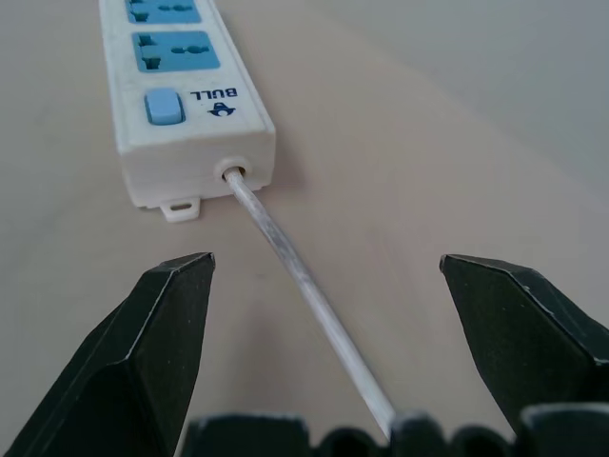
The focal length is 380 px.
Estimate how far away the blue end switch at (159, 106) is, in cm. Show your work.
Physical size ≈ 1.3 cm
Edges: (147, 110), (180, 102)
Apparent size = √((180 − 147)² + (110 − 102)²) = 34 px
Depth = focal length × physical size / apparent size = 380 × 1.3 / 34 = 14.5 cm
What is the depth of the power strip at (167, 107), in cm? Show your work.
Physical size ≈ 6.0 cm
Edges: (112, 114), (258, 96)
Apparent size = √((258 − 112)² + (114 − 96)²) = 147 px
Depth = focal length × physical size / apparent size = 380 × 6.0 / 147 = 15.5 cm
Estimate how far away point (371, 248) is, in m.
0.167
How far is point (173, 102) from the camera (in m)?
0.148
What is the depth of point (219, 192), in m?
0.165
